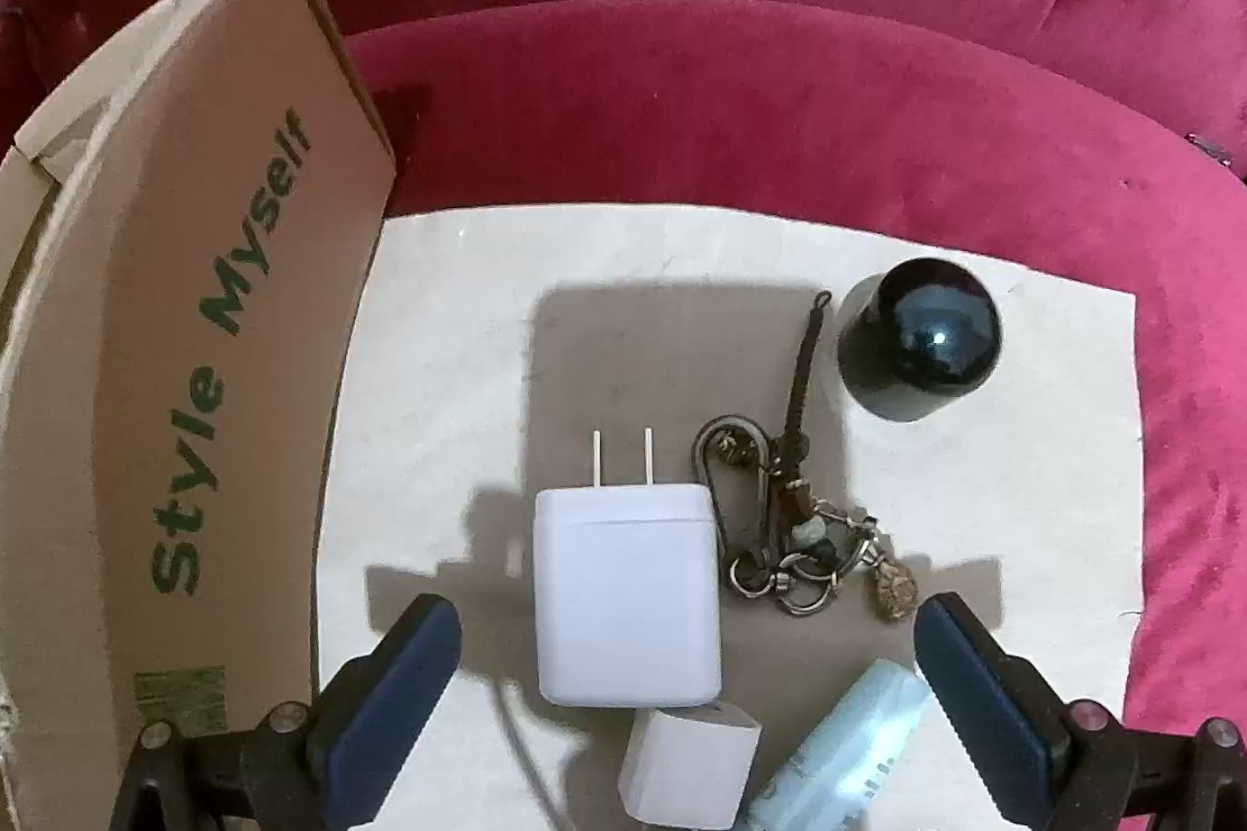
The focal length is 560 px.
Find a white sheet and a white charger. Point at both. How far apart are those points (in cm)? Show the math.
White sheet: pixel (508, 331), depth ≈ 15.8 cm
White charger: pixel (623, 559), depth ≈ 12.0 cm
Gap in the image plane ≈ 7.1 cm
Depth gap = 15.8 - 12.0 = 3.8 cm
Distance = √(gap in the image plane² + depth gap²) = √(7.1² + 3.8²) = 8.1 cm
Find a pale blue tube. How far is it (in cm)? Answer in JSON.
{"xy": [793, 823], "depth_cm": 11.0}
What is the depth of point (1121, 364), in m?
0.158
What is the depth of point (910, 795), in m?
0.129
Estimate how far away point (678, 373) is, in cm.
15.6
